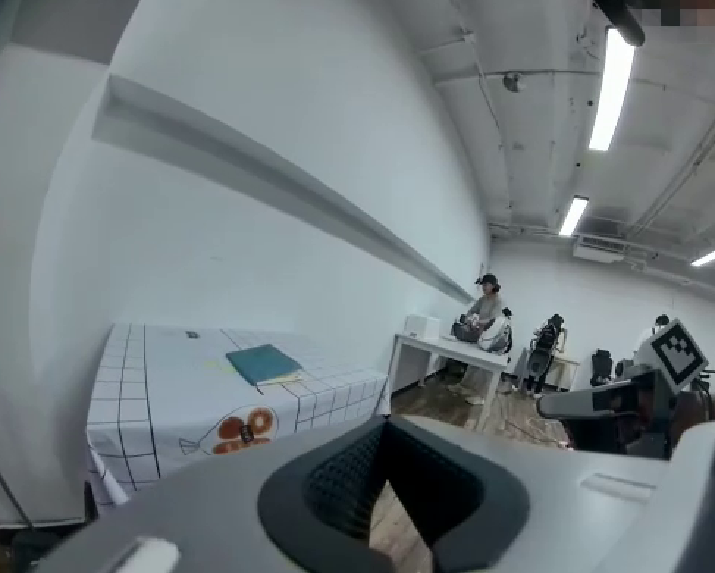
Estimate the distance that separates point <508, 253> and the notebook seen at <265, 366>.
16.8 feet.
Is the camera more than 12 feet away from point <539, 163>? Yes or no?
No.
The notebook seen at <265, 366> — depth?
1.9 feet.
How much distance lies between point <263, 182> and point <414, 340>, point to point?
5.4 feet.
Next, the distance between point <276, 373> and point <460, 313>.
12.1 feet.
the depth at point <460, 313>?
11.9 feet.
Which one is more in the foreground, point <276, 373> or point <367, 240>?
Point <276, 373>.
